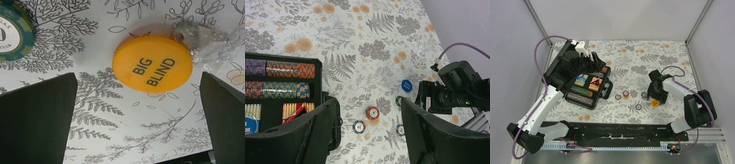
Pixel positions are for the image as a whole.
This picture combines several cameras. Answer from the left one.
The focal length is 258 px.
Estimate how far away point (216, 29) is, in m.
0.15
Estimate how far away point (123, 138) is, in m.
0.22
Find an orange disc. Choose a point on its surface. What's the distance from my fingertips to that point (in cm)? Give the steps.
Where the fingertips would meet: pixel (137, 80), depth ≈ 14.9 cm
Orange disc: pixel (151, 64), depth ≈ 15.3 cm
Forward = object depth - fingertip depth = 15.3 - 14.9 = 0.4 cm
Right of the fingertips ≈ 0.8 cm
Down from the fingertips ≈ -0.9 cm
Straight-line distance = √(forward² + right² + down²) = √(0.4² + 0.8² + (-0.9)²) = 1.3 cm
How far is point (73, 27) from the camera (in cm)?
14.1
